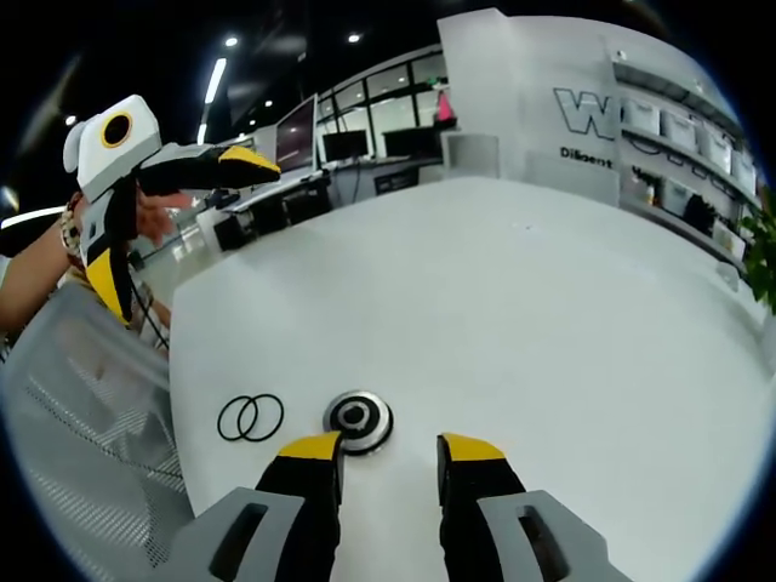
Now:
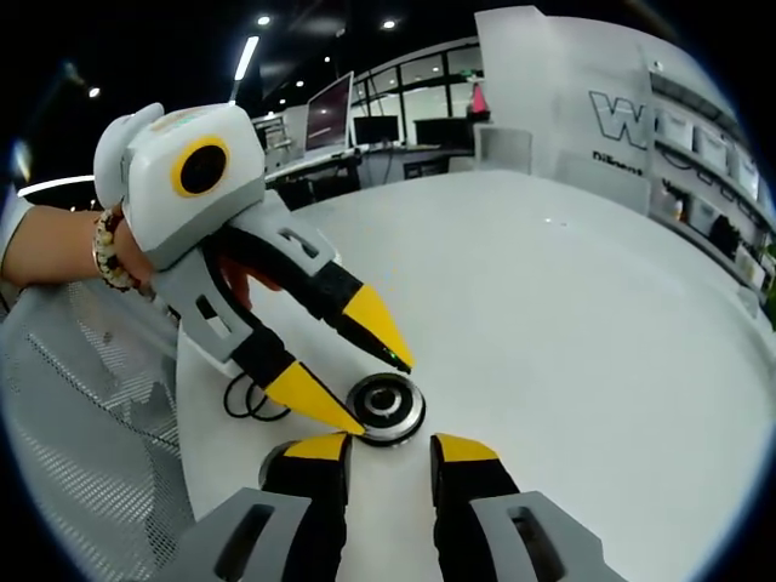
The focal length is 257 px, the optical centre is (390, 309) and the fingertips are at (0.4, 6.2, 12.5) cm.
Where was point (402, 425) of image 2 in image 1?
[372, 436]
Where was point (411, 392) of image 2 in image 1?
[378, 406]
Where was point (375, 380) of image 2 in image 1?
[346, 398]
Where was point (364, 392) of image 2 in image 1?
[337, 409]
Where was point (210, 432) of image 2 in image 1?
[207, 452]
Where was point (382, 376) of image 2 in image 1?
[352, 394]
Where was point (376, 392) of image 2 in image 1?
[347, 408]
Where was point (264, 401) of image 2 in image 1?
[254, 423]
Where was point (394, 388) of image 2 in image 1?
[363, 404]
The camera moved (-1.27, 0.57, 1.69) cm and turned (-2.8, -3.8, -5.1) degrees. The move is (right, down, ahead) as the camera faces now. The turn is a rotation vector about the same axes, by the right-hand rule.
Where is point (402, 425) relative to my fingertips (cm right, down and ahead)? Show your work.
Match in image 1: (372, 436)
Lens distortion: too large to triangulate
Depth ~ 11.8 cm
Right of the camera ~ 0.6 cm
Down from the camera ~ 5.7 cm
From the fingertips = (right, down, depth) - fingertips = (0.6, 5.7, 11.8) - (0.4, 6.2, 12.5) = (0.2, -0.5, -0.7) cm
Would the fingertips close on that exact spot? yes
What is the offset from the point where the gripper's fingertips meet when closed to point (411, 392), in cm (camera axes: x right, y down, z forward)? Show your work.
Match in image 1: (378, 406)
Lens distortion: small
Corrected for the turn = (378, 406) rotated by (2.8, 3.8, 5.1) degrees = (387, 391)
Parallax in x = 387 - 411 = -24 px
Pixels from centre = 387 - 390 = -3 px
Depth = (focal length * move right - pixels from centre * move ahead) / parallax = (257 * (-1.27) - (-3) * 1.69) / (-24) = (-326.39 - (-5.07)) / (-24) = -321.32 / (-24) = 13.4 cm
Right of the camera ~ 1.1 cm
Down from the camera ~ 4.5 cm
From the fingertips = (right, down, depth) - fingertips = (1.1, 4.5, 13.4) - (0.4, 6.2, 12.5) = (0.7, -1.7, 0.9) cm
Would the fingertips close on that exact spot? maybe
